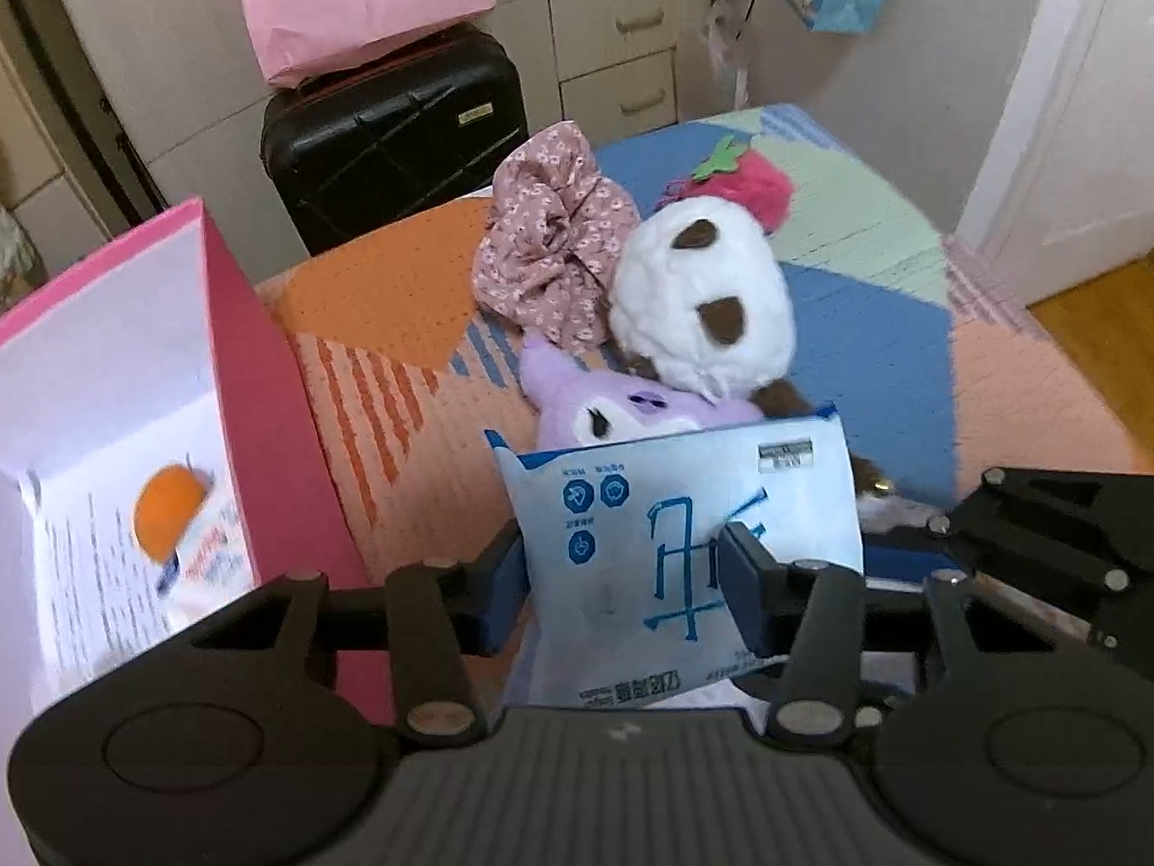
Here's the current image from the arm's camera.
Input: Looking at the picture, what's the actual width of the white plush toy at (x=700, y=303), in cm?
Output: 7.1 cm
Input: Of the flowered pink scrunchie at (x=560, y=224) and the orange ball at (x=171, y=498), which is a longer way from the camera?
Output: the flowered pink scrunchie
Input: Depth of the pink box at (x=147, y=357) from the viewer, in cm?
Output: 24.2 cm
